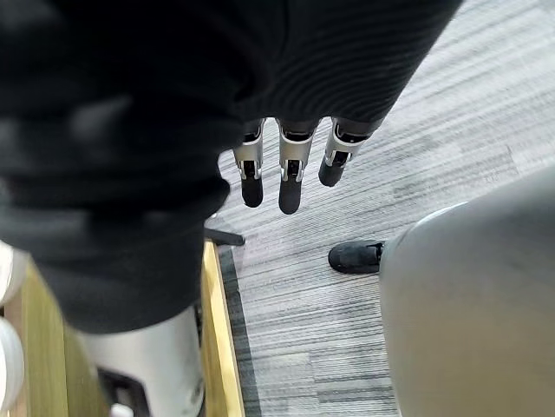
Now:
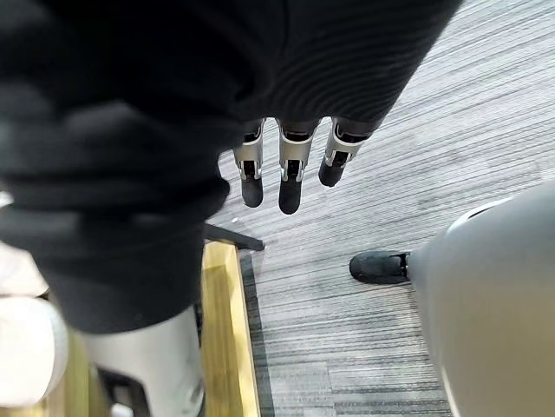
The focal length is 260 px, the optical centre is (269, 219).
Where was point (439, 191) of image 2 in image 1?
[413, 178]
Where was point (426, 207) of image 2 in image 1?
[401, 195]
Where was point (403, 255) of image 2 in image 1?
[379, 245]
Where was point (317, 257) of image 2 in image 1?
[297, 250]
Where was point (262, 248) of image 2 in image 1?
[242, 243]
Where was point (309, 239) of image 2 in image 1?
[288, 231]
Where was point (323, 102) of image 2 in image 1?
on the gripper
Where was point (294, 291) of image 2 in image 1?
[275, 284]
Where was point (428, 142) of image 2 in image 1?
[402, 129]
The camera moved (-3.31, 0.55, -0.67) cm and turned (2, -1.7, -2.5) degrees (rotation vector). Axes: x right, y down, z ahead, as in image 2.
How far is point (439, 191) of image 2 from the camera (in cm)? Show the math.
Same point in image 1: (413, 178)
Lens distortion: small
Without the rotation = (413, 178) rotated by (-2, 1.7, 2.5) degrees = (424, 193)
Shift in x = 424 − 439 = -15 px
Pixels from centre = 424 − 269 = 155 px
Depth = (focal length × move right − pixels from centre × move ahead) ÷ shift = (260 × (-3.31) − 155 × (-0.67)) ÷ (-15) = (-860.6 − (-103.85)) ÷ (-15) = -756.75 ÷ (-15) = 50.5 cm
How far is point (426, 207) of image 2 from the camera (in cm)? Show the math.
Same point in image 1: (401, 195)
Lens distortion: small
Without the rotation = (401, 195) rotated by (-2, 1.7, 2.5) degrees = (411, 210)
Shift in x = 411 − 426 = -15 px
Pixels from centre = 411 − 269 = 142 px
Depth = (focal length × move right − pixels from centre × move ahead) ÷ shift = (260 × (-3.31) − 142 × (-0.67)) ÷ (-15) = (-860.6 − (-95.14)) ÷ (-15) = -765.46 ÷ (-15) = 51.0 cm
